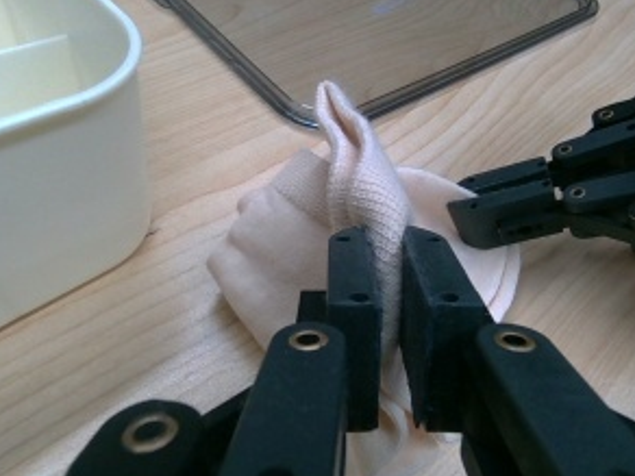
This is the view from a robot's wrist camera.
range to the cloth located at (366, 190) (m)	0.108
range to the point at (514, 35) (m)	0.314
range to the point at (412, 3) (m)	0.315
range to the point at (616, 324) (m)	0.190
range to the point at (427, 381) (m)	0.078
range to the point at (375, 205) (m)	0.107
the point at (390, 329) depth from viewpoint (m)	0.098
